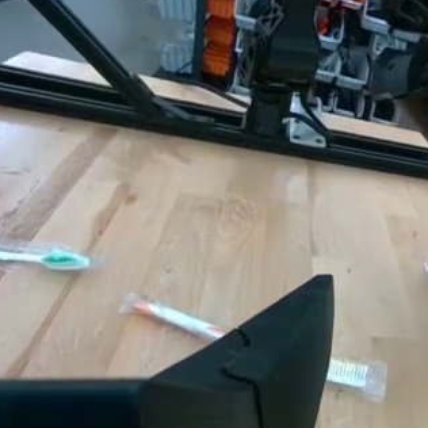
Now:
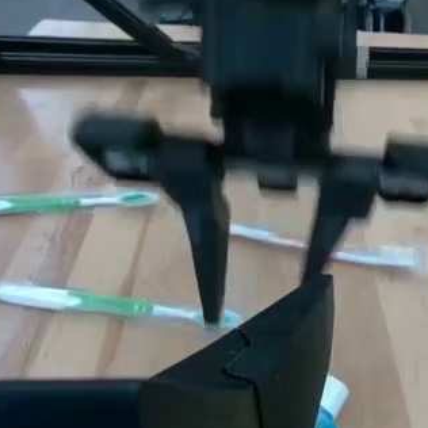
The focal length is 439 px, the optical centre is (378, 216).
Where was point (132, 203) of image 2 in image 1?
[55, 266]
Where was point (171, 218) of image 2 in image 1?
[97, 292]
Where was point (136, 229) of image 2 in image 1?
[50, 298]
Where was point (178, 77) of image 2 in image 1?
[151, 132]
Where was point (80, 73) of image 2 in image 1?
[47, 111]
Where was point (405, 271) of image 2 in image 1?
[355, 393]
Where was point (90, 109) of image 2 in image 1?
[44, 148]
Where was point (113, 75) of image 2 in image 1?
[82, 118]
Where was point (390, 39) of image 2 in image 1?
[378, 130]
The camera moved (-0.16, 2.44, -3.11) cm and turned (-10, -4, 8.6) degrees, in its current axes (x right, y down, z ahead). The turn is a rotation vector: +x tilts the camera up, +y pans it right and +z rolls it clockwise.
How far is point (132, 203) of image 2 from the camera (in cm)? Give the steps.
Same point in image 1: (55, 266)
Lens distortion: small
Without the rotation = (55, 266) rotated by (10, 4, -8.6) degrees = (108, 232)
Shift in y = 232 - 203 = 29 px
Pixels from centre = 232 - 216 = 16 px
Depth = (focal length * move down - pixels from centre * move ahead) / shift = (439 * 2.44 - 16 * (-3.11)) / 29 = (1071.16 - (-49.76)) / 29 = 1120.92 / 29 = 38.7 cm
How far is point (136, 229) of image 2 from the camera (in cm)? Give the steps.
Same point in image 1: (50, 298)
Lens distortion: too large to triangulate
Depth by eye ≈ 37.4 cm
